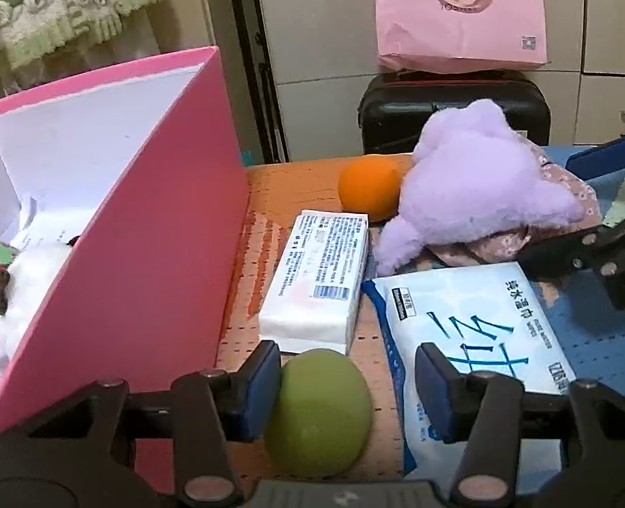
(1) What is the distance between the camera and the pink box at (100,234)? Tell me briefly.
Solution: Its depth is about 122 mm.
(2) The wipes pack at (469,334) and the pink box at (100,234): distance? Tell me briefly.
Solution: My estimate is 142 mm.
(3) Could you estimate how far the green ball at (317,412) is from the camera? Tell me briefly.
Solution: 139 mm, roughly.
